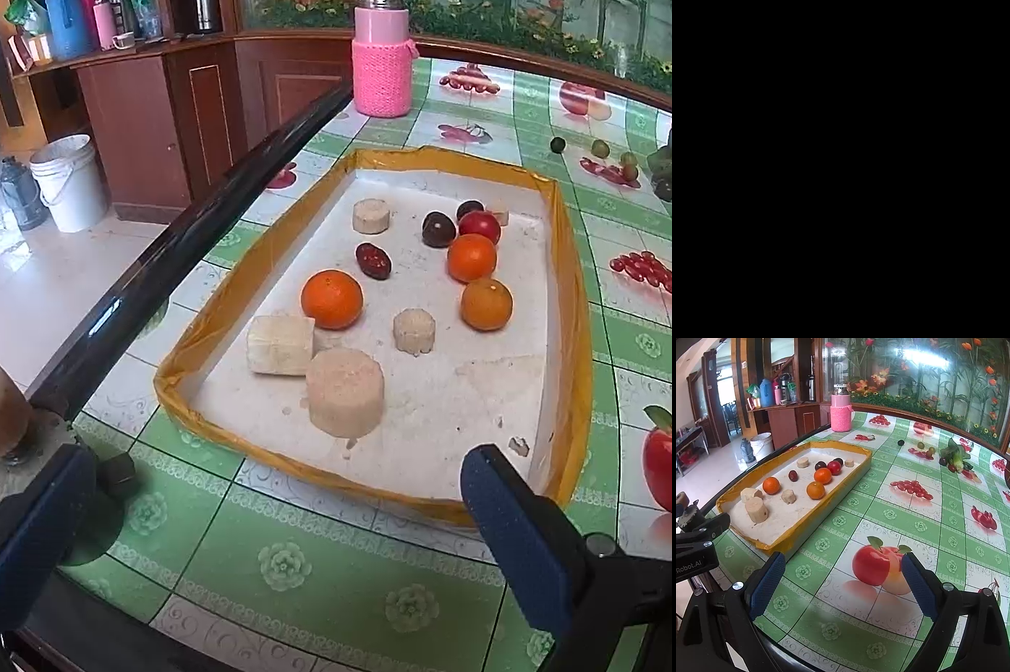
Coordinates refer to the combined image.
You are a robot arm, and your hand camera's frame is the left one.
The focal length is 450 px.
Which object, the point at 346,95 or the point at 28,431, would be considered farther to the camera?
the point at 346,95

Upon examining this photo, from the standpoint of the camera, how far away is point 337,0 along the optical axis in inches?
43.05

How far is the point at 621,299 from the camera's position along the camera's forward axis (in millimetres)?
291

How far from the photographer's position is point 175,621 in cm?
14.7

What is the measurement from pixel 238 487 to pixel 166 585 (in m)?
0.058

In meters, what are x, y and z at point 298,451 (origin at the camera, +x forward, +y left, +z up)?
(0.205, 0.017, -0.055)

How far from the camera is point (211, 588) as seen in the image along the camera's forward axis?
16.1 centimetres

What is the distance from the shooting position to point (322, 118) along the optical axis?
1.649 feet

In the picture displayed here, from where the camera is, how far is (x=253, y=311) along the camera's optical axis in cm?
26.8

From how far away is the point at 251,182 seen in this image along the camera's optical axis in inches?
14.92

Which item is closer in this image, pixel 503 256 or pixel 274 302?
pixel 274 302

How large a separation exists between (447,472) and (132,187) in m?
1.753

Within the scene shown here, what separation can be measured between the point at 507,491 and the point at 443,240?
25.4 centimetres

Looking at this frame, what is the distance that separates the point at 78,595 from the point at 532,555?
0.577ft

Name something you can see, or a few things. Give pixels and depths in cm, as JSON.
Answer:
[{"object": "tray", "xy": [569, 328], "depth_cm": 22.3}, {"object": "red tomato", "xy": [481, 227], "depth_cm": 30.6}, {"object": "table", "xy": [356, 603], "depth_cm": 16.0}]

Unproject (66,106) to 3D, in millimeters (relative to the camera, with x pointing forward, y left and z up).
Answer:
(1583, 1219, 1073)

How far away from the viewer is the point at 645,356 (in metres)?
0.253

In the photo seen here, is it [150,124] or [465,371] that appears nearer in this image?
[465,371]
